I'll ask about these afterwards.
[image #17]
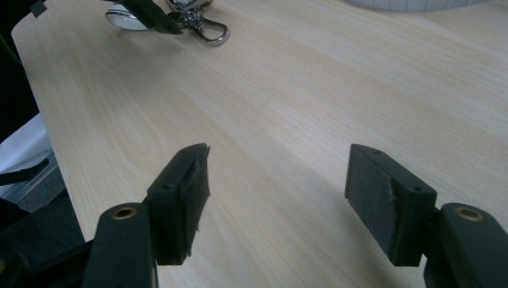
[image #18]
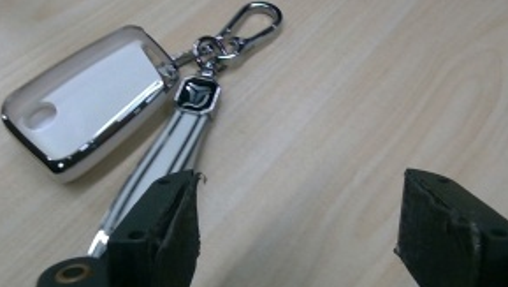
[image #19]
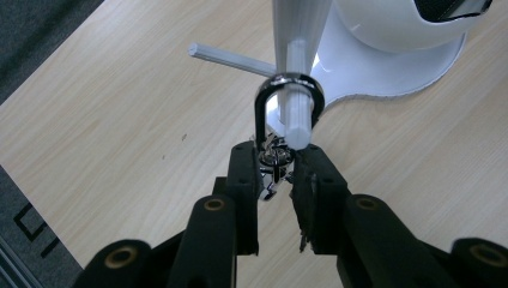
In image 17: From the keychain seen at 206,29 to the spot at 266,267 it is 190 millimetres.
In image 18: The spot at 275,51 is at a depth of 184 millimetres.
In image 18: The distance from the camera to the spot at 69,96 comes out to 153 millimetres.
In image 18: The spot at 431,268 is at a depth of 80 millimetres.
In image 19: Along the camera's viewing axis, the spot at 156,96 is 314 millimetres out.
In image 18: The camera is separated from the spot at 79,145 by 144 millimetres.
